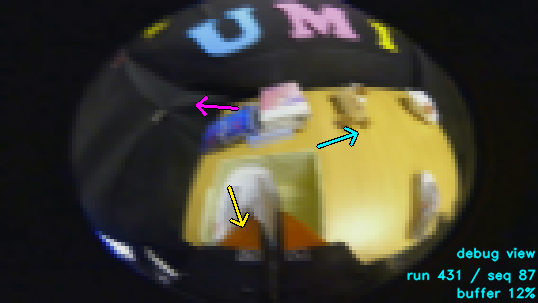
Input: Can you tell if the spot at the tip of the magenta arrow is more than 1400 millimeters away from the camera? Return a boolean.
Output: False
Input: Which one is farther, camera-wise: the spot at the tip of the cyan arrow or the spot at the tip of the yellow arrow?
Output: spot at the tip of the cyan arrow
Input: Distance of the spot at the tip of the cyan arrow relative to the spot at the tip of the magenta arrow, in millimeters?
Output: 851
